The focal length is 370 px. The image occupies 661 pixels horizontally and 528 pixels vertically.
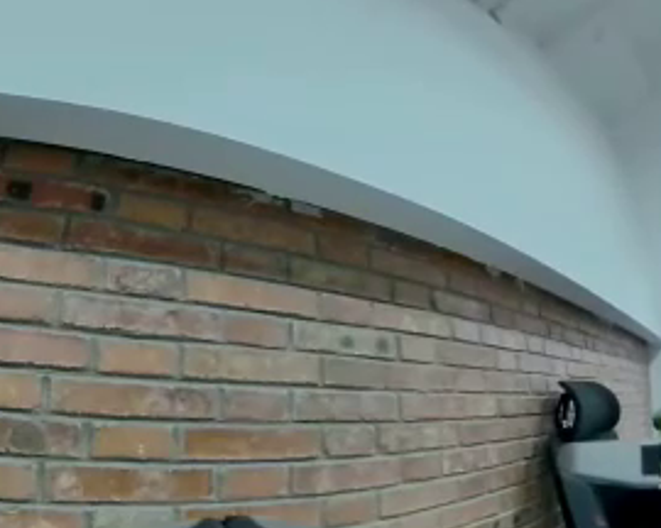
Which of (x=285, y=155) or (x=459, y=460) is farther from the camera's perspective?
(x=459, y=460)

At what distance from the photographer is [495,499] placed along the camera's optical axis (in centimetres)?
78.5

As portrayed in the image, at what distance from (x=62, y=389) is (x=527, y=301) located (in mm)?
1222

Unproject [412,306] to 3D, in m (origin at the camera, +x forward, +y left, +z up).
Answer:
(0.794, -0.174, -0.087)

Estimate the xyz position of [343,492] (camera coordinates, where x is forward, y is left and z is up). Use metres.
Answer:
(0.549, -0.039, -0.376)

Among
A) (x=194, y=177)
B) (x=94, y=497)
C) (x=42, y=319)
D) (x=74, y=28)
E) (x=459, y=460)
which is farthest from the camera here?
(x=459, y=460)

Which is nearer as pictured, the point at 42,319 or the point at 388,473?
the point at 42,319

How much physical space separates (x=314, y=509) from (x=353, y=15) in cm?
101.8

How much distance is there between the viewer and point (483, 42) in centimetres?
137.9

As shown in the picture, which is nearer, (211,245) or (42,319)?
(42,319)

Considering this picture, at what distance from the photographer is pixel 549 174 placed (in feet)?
4.043

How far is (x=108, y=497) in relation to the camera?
0.343 metres

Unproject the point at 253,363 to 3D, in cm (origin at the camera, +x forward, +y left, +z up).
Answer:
(53.6, 11.4, -14.9)

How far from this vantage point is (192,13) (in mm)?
540

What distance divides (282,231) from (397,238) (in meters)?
0.292

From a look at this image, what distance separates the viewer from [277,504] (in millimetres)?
475

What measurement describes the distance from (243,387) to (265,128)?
381 mm

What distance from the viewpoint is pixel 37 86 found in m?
0.351

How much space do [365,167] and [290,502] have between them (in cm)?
54.8

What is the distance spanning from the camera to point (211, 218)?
58.3cm

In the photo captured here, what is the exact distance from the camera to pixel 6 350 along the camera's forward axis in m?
0.335

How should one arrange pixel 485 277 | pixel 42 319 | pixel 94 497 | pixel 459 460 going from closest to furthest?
pixel 94 497 < pixel 42 319 < pixel 459 460 < pixel 485 277

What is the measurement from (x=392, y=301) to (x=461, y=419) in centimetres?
31.3
